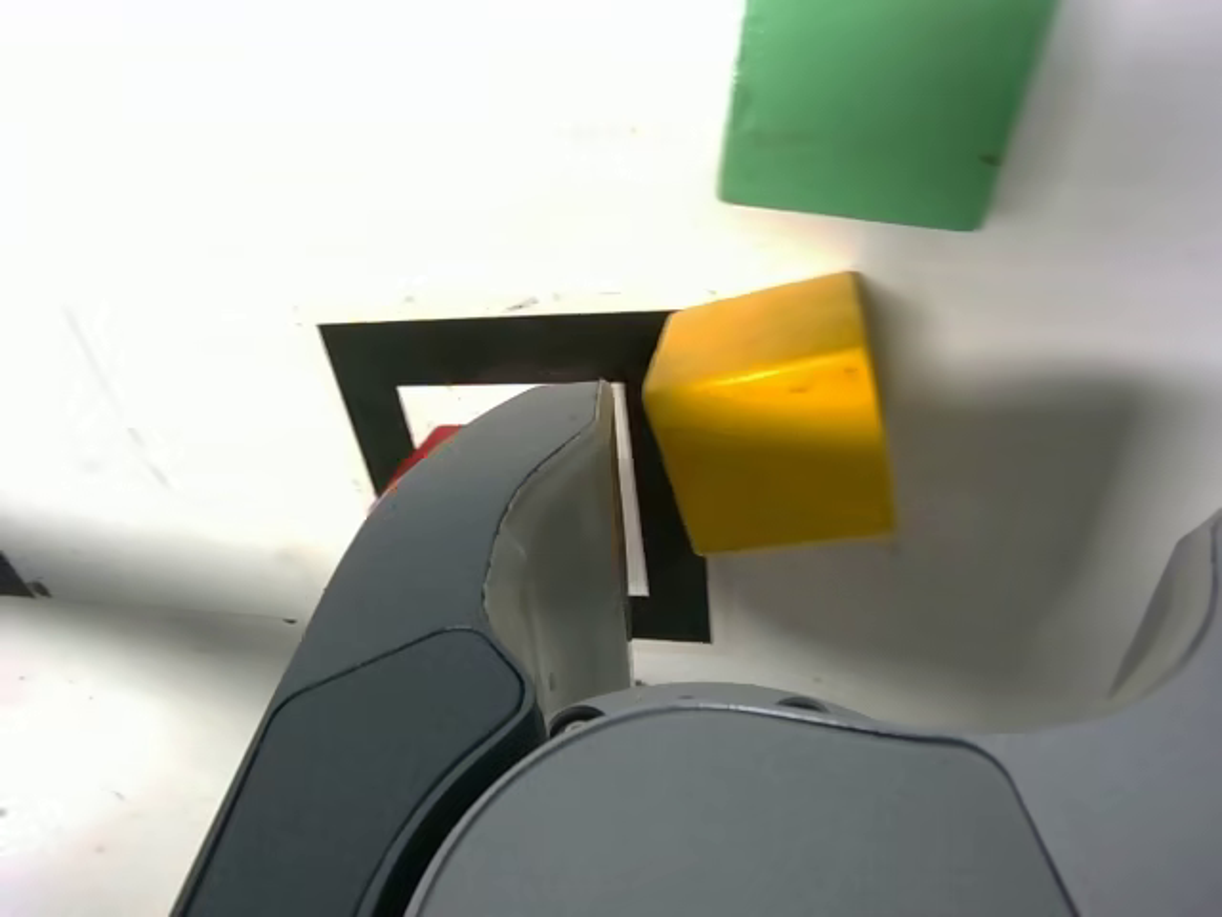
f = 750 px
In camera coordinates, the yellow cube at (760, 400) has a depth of 14 cm.
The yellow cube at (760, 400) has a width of 4 cm.
